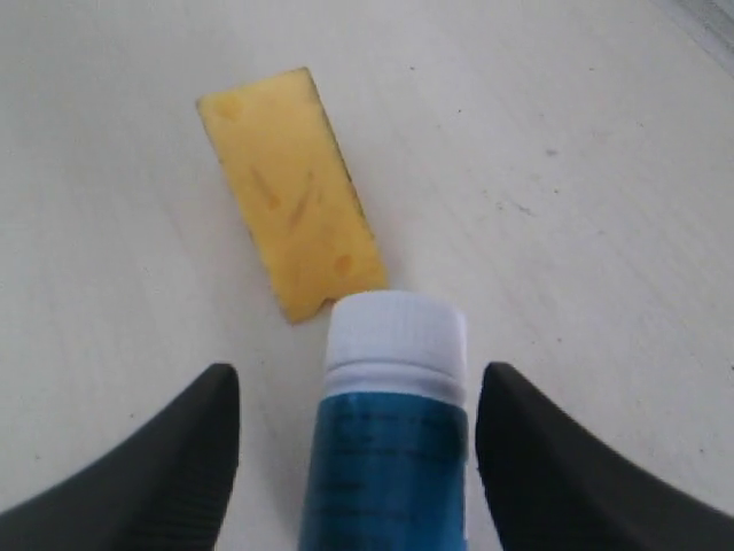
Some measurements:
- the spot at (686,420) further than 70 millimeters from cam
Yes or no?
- yes
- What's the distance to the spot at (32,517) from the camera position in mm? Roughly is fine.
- About 65 millimeters.
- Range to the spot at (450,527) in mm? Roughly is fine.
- Depth: 106 millimeters.
